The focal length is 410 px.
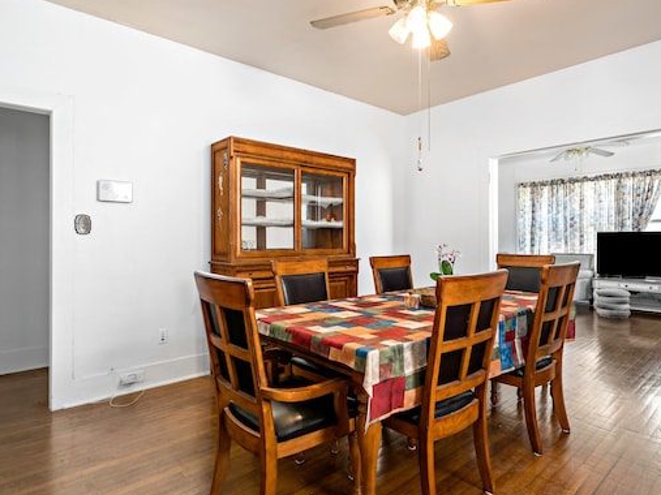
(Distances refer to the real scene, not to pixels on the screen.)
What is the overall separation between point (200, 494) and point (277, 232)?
6.96 ft

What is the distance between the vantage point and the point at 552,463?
2005 mm

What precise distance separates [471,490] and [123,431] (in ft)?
6.37

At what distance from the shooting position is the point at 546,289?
1963 mm

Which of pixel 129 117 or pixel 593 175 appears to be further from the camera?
pixel 593 175

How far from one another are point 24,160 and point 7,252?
801 mm

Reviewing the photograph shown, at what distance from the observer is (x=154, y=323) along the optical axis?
323cm

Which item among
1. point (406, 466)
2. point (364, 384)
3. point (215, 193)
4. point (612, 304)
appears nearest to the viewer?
point (364, 384)

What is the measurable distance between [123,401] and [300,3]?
9.74 ft

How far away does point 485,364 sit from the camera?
1.77 m

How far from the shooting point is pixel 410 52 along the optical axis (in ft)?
11.1

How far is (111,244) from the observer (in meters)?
3.03

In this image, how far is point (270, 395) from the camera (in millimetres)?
1429

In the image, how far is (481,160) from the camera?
4.32 meters

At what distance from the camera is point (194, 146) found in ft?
11.2

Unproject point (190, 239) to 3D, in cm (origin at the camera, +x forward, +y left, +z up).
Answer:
(341, 115, 7)

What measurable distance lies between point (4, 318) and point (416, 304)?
138 inches

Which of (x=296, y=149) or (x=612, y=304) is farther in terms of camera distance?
(x=612, y=304)

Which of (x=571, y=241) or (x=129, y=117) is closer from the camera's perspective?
(x=129, y=117)

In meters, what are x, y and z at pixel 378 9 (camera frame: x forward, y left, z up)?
(2.04, -0.25, 1.22)

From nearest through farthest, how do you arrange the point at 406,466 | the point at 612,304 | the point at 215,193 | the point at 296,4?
the point at 406,466 < the point at 296,4 < the point at 215,193 < the point at 612,304

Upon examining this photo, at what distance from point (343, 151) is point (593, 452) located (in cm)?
347

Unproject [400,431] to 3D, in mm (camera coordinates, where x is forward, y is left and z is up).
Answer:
(1662, -289, -749)
